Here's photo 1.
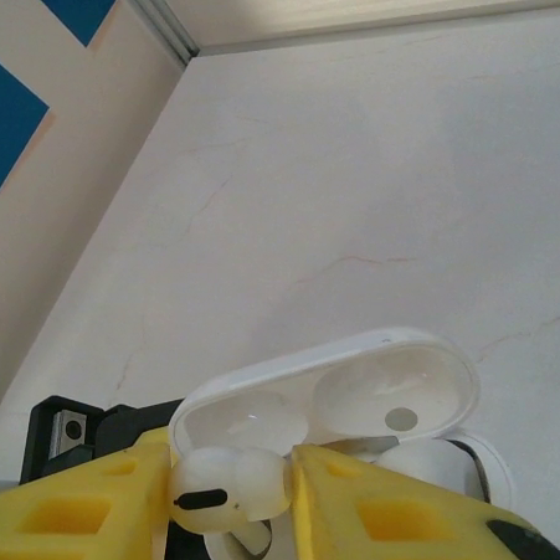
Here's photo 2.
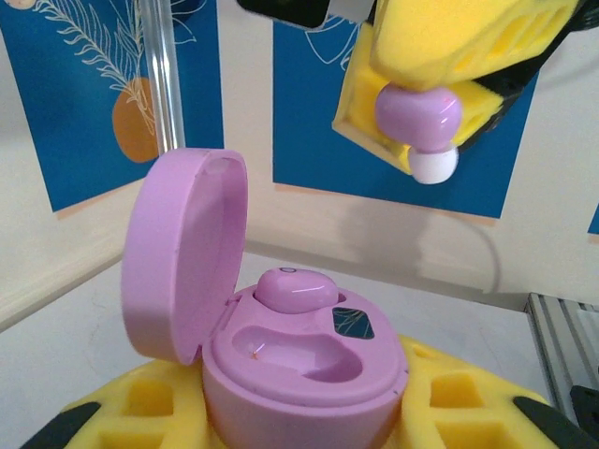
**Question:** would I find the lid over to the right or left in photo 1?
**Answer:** right

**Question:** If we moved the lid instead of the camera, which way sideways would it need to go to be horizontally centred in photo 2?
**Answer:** right

